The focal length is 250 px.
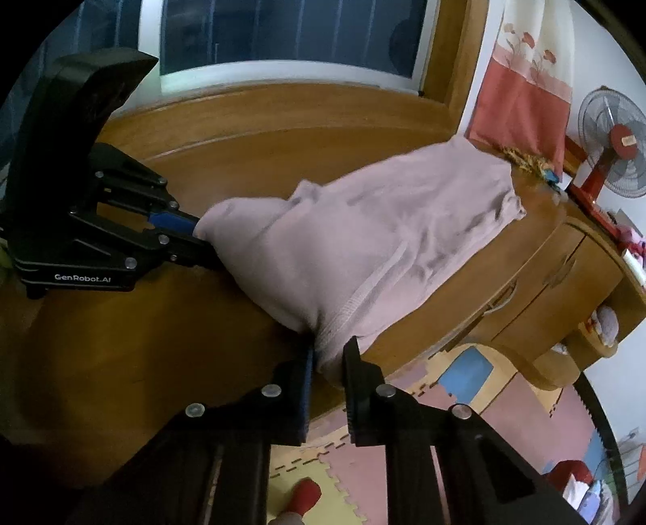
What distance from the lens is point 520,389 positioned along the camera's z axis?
0.867 meters

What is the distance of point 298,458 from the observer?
65.9cm

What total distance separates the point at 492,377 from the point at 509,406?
0.189 m

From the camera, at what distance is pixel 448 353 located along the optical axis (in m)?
1.004

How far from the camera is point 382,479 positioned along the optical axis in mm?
621

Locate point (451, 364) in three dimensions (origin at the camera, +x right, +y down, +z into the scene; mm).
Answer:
(585, 408, 974)

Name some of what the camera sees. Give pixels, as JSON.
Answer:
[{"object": "garment", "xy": [384, 234]}]

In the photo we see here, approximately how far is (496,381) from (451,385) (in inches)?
11.13

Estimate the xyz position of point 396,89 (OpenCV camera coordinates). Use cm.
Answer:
(19.8, -50.1, 51.2)

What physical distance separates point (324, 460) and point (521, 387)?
103.4 centimetres

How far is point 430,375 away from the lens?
3.091ft

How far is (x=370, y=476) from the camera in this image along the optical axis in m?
0.631

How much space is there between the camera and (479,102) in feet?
1.825

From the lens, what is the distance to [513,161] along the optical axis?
1.949 ft

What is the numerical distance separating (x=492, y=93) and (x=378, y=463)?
133.7 centimetres

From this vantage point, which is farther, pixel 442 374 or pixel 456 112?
pixel 442 374
